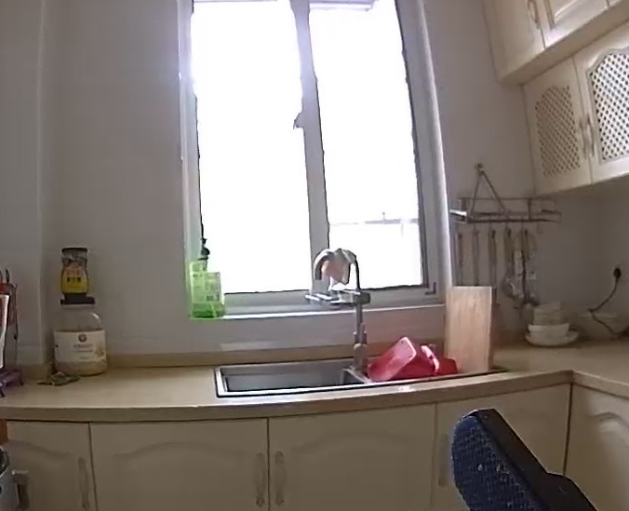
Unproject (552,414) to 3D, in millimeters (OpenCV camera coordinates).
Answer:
(664, 429, 1489)

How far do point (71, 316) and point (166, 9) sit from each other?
1.106 meters

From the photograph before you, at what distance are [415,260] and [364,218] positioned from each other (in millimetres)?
245

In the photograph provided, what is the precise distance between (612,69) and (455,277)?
0.896m

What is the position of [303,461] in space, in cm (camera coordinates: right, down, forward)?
(-1.4, 48.7, 134.9)

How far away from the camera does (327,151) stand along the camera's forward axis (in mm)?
2107

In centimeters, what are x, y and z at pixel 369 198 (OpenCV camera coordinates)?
(20.3, -20.3, 213.3)

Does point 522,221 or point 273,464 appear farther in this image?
point 522,221

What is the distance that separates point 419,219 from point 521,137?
1.698 feet

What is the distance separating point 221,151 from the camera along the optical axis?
2013 mm

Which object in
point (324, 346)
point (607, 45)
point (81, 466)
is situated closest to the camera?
point (81, 466)

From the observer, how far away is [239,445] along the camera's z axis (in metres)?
1.324

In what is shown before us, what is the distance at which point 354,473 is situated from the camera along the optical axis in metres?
1.370

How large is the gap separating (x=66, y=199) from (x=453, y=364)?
1.312 metres

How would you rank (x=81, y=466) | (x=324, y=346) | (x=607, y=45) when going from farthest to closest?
(x=324, y=346) > (x=607, y=45) > (x=81, y=466)

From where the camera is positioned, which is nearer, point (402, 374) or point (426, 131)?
point (402, 374)

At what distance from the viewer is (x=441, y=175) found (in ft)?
6.808

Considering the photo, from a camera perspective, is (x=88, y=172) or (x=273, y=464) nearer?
(x=273, y=464)

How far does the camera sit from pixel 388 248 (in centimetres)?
213.6

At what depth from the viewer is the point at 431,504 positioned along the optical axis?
140.5cm

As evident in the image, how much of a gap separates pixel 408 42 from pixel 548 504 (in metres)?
2.266

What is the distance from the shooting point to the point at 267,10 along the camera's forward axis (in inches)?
82.33

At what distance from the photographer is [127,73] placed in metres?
1.855
